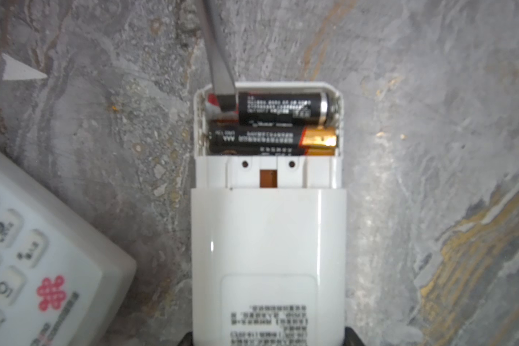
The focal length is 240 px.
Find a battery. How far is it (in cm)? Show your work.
Location: (264, 109)
Edges: (238, 109), (328, 109)
Size in pixels = 328 - 238 = 90 px
Physical size ≈ 3.1 cm
Depth = focal length * physical size / size in pixels = 240 * 3.1 / 90 = 8.3 cm
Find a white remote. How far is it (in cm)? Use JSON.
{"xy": [29, 278], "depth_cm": 7.8}
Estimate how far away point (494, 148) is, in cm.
9.2
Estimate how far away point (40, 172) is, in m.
0.10
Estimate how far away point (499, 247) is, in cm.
9.3
